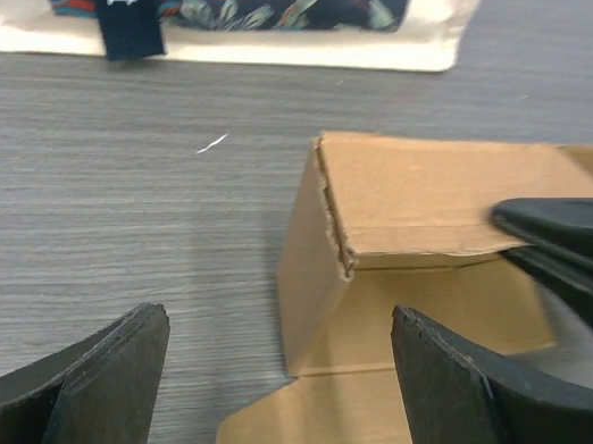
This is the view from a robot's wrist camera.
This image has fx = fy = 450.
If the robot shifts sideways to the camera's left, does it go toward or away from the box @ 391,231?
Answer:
Away from
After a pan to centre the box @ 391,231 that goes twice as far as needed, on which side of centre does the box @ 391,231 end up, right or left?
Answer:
Left
